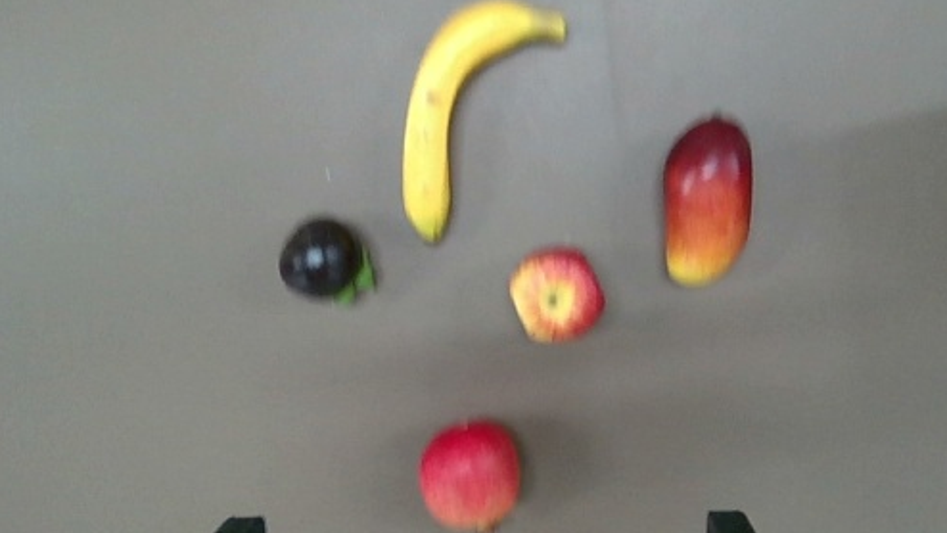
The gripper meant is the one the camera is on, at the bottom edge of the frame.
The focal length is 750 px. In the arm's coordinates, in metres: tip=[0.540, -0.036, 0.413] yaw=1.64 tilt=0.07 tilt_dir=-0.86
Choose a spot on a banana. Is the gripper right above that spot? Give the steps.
Banana: pixel (438, 108)
Spot straight below the gripper: (552, 273)
Offset right in the image ≈ -0.080 m
Offset up in the image ≈ 0.116 m
Image right, in the arm's axes = (cos(yaw), sin(yaw)) = (cos(1.64), sin(1.64)) = (-0.069, 0.998)
Image up, in the arm's axes = (-sin(yaw), cos(yaw)) = (-0.998, -0.069)
Move = offset right * image right + offset up * image up = -0.080 * (-0.069, 0.998) + 0.116 * (-0.998, -0.069) = (-0.110, -0.088) m
Target = tip + move = (0.540, -0.036) + (-0.110, -0.088) = (0.430, -0.124) m
Distance to move = sqrt((-0.110)^2 + (-0.088)^2) = 0.141 m
Lined up (within 0.02 m)? 0.141 >= 0.02, so no
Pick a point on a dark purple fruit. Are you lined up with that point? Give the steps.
Dark purple fruit: pixel (326, 257)
Spot straight below the gripper: (552, 273)
Offset right in the image ≈ -0.161 m
Offset up in the image ≈ 0.011 m
Image right, in the arm's axes = (cos(yaw), sin(yaw)) = (cos(1.64), sin(1.64)) = (-0.069, 0.998)
Image up, in the arm's axes = (-sin(yaw), cos(yaw)) = (-0.998, -0.069)
Move = offset right * image right + offset up * image up = -0.161 * (-0.069, 0.998) + 0.011 * (-0.998, -0.069) = (0.000, -0.161) m
Target = tip + move = (0.540, -0.036) + (0.000, -0.161) = (0.540, -0.197) m
Distance to move = sqrt(0.000^2 + (-0.161)^2) = 0.161 m
Lined up (within 0.02 m)? 0.161 >= 0.02, so no
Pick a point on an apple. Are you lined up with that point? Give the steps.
Apple: pixel (554, 294)
Spot straight below the gripper: (552, 273)
Offset right in the image ≈ 0.002 m
Offset up in the image ≈ -0.014 m
Image right, in the arm's axes = (cos(yaw), sin(yaw)) = (cos(1.64), sin(1.64)) = (-0.069, 0.998)
Image up, in the arm's axes = (-sin(yaw), cos(yaw)) = (-0.998, -0.069)
Move = offset right * image right + offset up * image up = 0.002 * (-0.069, 0.998) + (-0.014) * (-0.998, -0.069) = (0.014, 0.003) m
Target = tip + move = (0.540, -0.036) + (0.014, 0.003) = (0.554, -0.033) m
Distance to move = sqrt(0.014^2 + 0.003^2) = 0.014 m
Lined up (within 0.02 m)? 0.014 < 0.02, so yes
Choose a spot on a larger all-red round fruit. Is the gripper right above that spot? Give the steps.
Larger all-red round fruit: pixel (470, 476)
Spot straight below the gripper: (552, 273)
Offset right in the image ≈ -0.060 m
Offset up in the image ≈ -0.148 m
Image right, in the arm's axes = (cos(yaw), sin(yaw)) = (cos(1.64), sin(1.64)) = (-0.069, 0.998)
Image up, in the arm's axes = (-sin(yaw), cos(yaw)) = (-0.998, -0.069)
Move = offset right * image right + offset up * image up = -0.060 * (-0.069, 0.998) + (-0.148) * (-0.998, -0.069) = (0.152, -0.050) m
Target = tip + move = (0.540, -0.036) + (0.152, -0.050) = (0.692, -0.086) m
Distance to move = sqrt(0.152^2 + (-0.050)^2) = 0.160 m
Lined up (within 0.02 m)? 0.160 >= 0.02, so no
